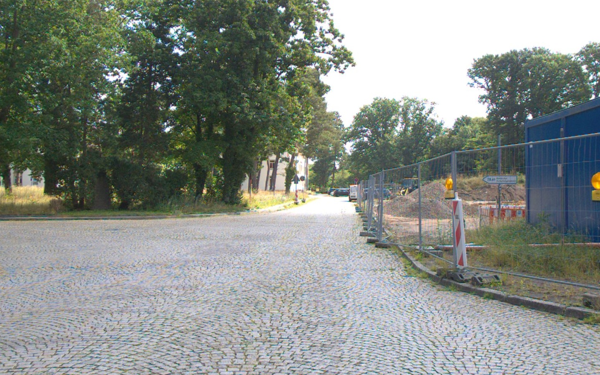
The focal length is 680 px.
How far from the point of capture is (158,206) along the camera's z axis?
42748 millimetres

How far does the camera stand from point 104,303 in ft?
30.5

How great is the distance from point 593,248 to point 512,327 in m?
5.18

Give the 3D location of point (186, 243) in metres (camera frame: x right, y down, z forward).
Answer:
(-3.17, 1.49, 18.91)

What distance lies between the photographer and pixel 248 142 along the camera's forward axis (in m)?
48.0

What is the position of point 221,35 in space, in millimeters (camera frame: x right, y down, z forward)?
(-4997, -9199, 42882)

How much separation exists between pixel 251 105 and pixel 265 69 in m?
2.37

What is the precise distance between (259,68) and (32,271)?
35017 mm

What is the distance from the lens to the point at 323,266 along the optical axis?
46.5ft

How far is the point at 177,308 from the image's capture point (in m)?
8.82

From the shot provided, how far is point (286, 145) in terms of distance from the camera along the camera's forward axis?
4644 centimetres

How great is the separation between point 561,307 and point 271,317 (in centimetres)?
358

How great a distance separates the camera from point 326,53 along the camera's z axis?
159ft

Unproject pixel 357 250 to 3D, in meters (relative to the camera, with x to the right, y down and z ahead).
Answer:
(1.47, 1.55, 17.47)

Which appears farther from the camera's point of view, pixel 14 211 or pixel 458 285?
pixel 14 211

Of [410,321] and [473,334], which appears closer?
[473,334]

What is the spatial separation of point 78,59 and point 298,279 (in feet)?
109

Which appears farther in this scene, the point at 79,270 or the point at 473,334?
the point at 79,270

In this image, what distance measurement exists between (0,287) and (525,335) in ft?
26.9

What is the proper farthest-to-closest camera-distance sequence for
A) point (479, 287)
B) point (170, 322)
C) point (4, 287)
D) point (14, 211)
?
1. point (14, 211)
2. point (4, 287)
3. point (479, 287)
4. point (170, 322)

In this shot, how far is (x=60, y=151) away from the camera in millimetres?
37823

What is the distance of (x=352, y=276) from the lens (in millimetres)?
12287

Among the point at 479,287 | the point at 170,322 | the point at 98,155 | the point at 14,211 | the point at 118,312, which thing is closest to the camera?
the point at 170,322
